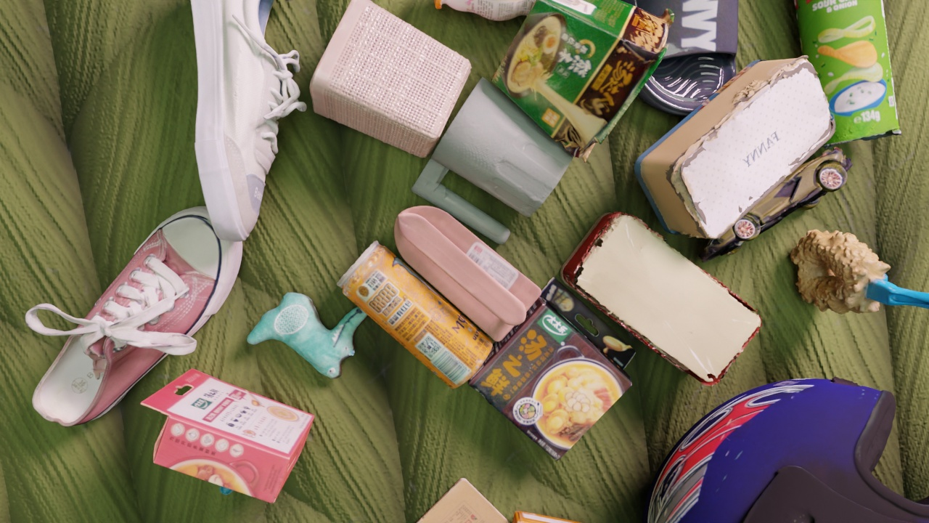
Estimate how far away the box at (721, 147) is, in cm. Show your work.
Edge pixels: (657, 215), (819, 80)
Real size across the view ≈ 18.3 cm
Apparent size = √((819 − 657)² + (215 − 80)²) = 211 px
Focal length ≈ 670 px
Distance = focal length × real size / apparent size = 670 × 18.3 / 211 = 58.1 cm
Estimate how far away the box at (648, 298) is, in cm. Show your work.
Edge pixels: (584, 237), (738, 357)
Real size across the view ≈ 17.7 cm
Apparent size = √((738 − 584)² + (357 − 237)²) = 195 px
Distance = focal length × real size / apparent size = 670 × 17.7 / 195 = 60.8 cm
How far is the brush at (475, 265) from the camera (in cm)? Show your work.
Edge pixels: (397, 215), (523, 321)
Real size across the view ≈ 14.9 cm
Apparent size = √((523 − 397)² + (321 − 215)²) = 165 px
Distance = focal length × real size / apparent size = 670 × 14.9 / 165 = 60.5 cm
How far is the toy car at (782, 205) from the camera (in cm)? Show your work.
Edge pixels: (701, 257), (848, 158)
Real size across the view ≈ 16.3 cm
Apparent size = √((848 − 701)² + (257 − 158)²) = 177 px
Distance = focal length × real size / apparent size = 670 × 16.3 / 177 = 61.7 cm
